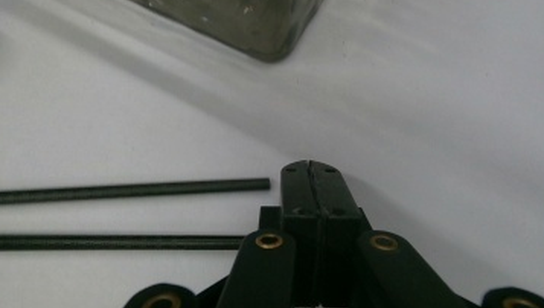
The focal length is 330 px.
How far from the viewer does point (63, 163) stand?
0.117 metres

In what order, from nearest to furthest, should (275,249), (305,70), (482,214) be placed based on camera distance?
(275,249) → (482,214) → (305,70)

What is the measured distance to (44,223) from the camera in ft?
0.357

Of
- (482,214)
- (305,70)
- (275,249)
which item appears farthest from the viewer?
(305,70)

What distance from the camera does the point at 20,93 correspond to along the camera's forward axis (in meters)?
0.130

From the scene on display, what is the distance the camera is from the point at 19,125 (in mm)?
124

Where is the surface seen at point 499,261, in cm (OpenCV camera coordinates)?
(7.1, 3.4, 10.2)

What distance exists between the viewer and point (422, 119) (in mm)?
122

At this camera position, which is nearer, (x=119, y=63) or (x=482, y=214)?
(x=482, y=214)

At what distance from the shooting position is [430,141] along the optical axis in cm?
11.8

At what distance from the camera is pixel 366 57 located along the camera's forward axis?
0.442 feet

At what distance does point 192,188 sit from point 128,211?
2.3 centimetres

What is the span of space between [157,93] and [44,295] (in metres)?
0.076

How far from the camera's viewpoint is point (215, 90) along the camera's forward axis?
0.414ft

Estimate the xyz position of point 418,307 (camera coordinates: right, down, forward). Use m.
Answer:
(0.023, 0.024, 0.051)

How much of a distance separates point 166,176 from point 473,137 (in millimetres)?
109

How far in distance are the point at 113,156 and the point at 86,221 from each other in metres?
0.024

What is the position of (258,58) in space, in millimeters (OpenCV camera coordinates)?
(-5, -38, 134)

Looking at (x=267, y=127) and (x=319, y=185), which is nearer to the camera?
(x=319, y=185)

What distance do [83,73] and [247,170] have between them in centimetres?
7.8

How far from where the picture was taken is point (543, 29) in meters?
0.139

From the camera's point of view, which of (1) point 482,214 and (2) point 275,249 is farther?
(1) point 482,214

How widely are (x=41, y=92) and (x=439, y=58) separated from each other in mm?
158
